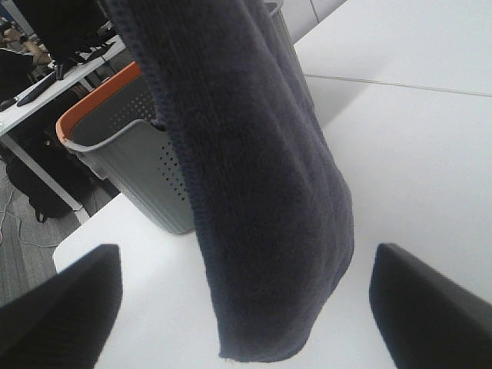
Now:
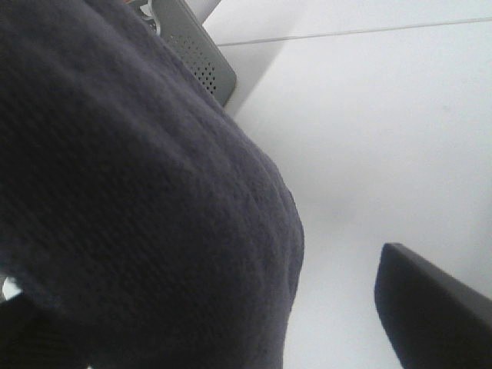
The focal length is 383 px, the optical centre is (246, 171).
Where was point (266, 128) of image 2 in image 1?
[336, 162]
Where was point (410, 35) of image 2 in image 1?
out of view
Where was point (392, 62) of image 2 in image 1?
[476, 128]
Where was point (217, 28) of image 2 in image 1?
[300, 59]
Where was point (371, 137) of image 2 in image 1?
[444, 195]
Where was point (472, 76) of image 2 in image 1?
out of view
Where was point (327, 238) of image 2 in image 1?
hidden
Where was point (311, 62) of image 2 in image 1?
[392, 110]
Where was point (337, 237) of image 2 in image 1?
hidden
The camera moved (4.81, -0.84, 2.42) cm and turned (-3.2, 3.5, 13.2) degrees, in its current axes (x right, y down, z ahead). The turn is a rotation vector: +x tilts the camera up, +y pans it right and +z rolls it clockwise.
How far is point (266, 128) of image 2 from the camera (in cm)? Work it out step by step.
Match in image 1: (336, 162)
Lens distortion: small
Without the rotation = (336, 162) rotated by (3.2, -3.5, -13.2) degrees = (305, 123)
Parallax in x = 305 - 266 = 39 px
Pixels from centre = 305 - 246 = 59 px
Depth = (focal length * move right - pixels from centre * move ahead) / parallax = (383 * 4.81 - 59 * 2.42) / 39 = (1842.23 - 142.78) / 39 = 1699.45 / 39 = 43.6 cm
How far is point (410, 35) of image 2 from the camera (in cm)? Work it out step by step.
Match in image 1: out of view, so can't triangulate
Depth: about 39.0 cm
